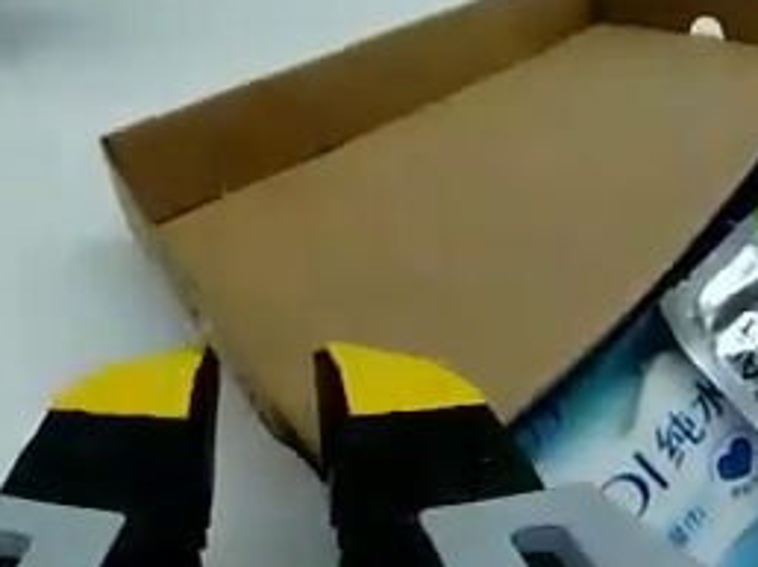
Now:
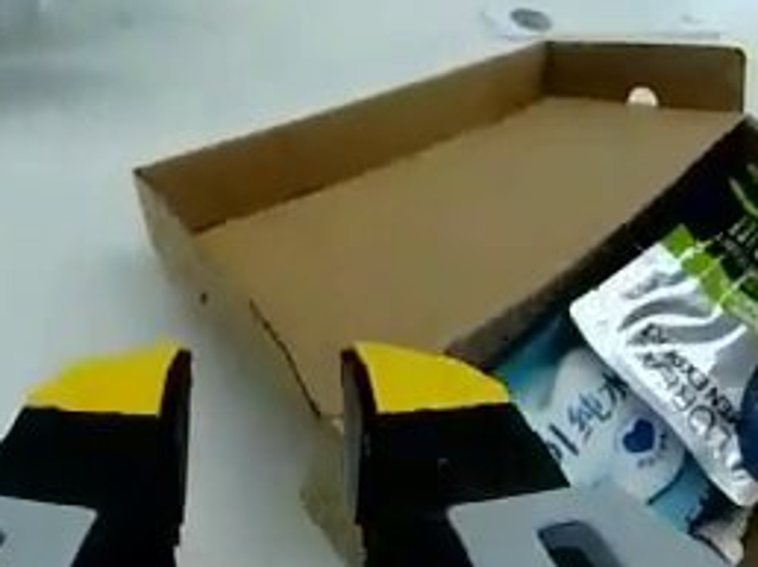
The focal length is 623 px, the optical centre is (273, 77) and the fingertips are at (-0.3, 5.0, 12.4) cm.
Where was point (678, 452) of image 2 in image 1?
out of view
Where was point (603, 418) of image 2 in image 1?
[696, 440]
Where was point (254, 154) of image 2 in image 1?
[242, 111]
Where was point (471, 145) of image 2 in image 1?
[511, 83]
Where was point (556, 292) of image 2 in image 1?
[647, 285]
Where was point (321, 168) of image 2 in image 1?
[335, 122]
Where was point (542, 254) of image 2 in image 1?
[621, 231]
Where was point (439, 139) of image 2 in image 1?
[472, 79]
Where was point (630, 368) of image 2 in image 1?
[728, 376]
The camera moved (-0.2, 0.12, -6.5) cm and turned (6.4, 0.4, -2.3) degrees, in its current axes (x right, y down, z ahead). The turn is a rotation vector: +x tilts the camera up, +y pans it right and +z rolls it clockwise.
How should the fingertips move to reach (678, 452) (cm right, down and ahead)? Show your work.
In image 1: out of view, so can't triangulate
Estimated depth: about 16.8 cm
Right of the camera: about 15.5 cm
Down from the camera: about 14.4 cm
From the fingertips = (right, down, depth) - fingertips = (15.5, 14.4, 16.8) - (-0.3, 5.0, 12.4) = (15.8, 9.4, 4.4) cm
Would closing now pinch that exact spot? no
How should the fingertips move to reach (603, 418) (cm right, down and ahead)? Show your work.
In image 1: (696, 440)
Lens distortion: too large to triangulate
Estimated depth: about 18.7 cm
Right of the camera: about 12.6 cm
Down from the camera: about 13.0 cm
From the fingertips = (right, down, depth) - fingertips = (12.6, 13.0, 18.7) - (-0.3, 5.0, 12.4) = (12.9, 8.0, 6.3) cm
Would closing now pinch that exact spot? no
